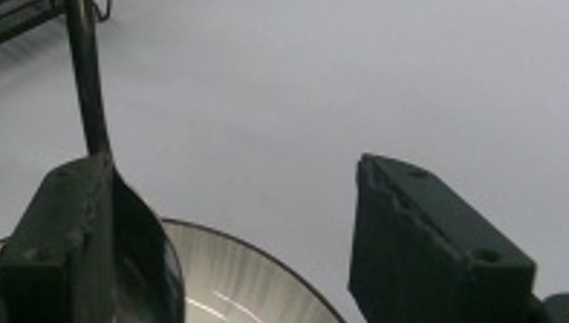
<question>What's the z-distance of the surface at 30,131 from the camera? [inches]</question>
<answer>13.1 inches</answer>
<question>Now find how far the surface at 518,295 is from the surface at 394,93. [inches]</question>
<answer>11.2 inches</answer>
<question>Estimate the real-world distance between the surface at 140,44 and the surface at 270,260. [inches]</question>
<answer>9.0 inches</answer>
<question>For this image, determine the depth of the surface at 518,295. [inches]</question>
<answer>2.9 inches</answer>
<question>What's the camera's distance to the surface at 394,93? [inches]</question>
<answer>13.8 inches</answer>
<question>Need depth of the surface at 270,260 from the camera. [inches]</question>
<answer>8.5 inches</answer>
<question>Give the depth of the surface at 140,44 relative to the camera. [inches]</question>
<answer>15.6 inches</answer>
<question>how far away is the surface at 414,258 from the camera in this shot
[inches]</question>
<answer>3.3 inches</answer>
